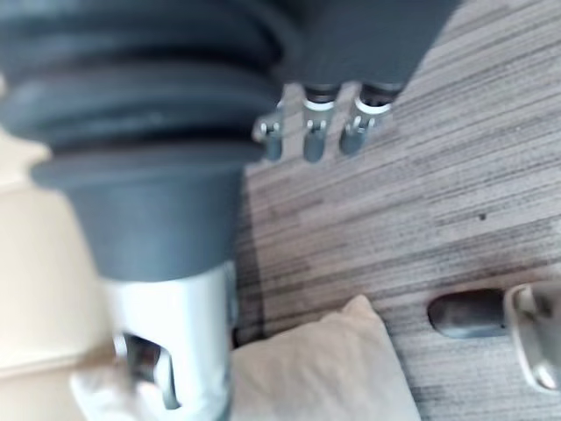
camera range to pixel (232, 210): 6.5 cm
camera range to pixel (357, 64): 7.9 cm
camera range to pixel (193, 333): 6.8 cm
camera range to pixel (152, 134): 5.1 cm
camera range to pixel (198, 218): 5.8 cm
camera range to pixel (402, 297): 51.8 cm
